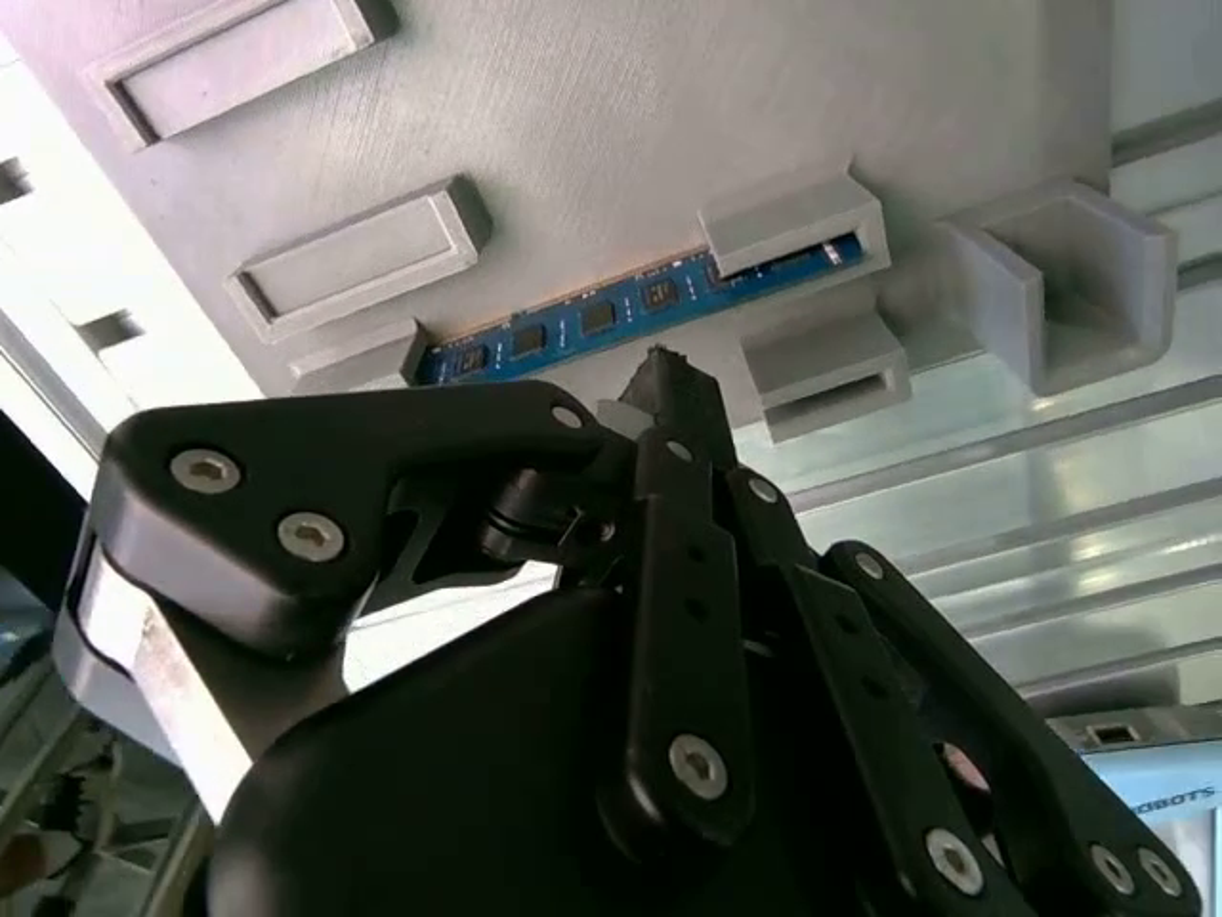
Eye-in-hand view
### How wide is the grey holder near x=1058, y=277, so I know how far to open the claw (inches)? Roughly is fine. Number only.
2

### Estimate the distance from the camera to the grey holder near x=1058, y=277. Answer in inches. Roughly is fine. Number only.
7

